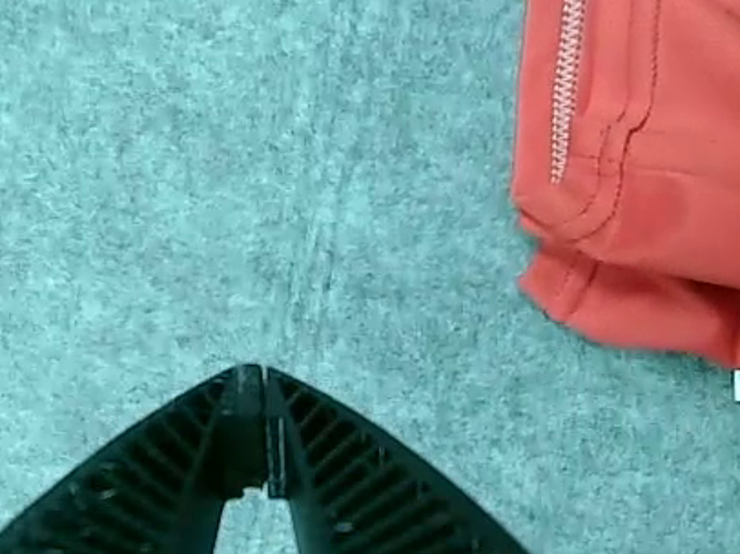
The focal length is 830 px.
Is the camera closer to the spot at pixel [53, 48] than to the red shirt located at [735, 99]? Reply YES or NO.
NO
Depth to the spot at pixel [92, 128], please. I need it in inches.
10.4 in
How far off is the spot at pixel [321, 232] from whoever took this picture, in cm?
25.9 cm
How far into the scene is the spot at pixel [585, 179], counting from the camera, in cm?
24.0 cm
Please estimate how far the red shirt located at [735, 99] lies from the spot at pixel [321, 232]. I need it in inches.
4.7 in
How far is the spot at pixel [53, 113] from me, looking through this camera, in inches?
10.5 in
